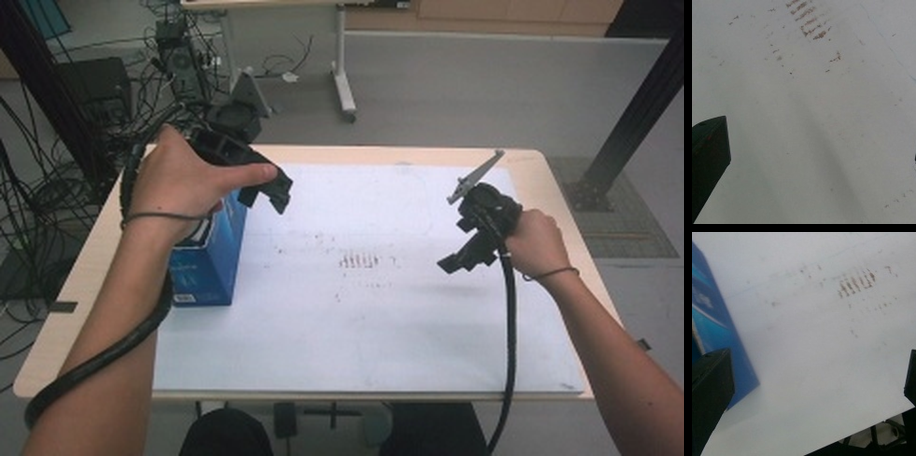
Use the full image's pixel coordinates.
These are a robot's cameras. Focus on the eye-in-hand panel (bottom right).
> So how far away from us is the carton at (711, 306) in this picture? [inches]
Close to 9.9 inches.
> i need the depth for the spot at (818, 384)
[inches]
Around 13.7 inches.
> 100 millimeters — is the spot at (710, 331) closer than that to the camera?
No
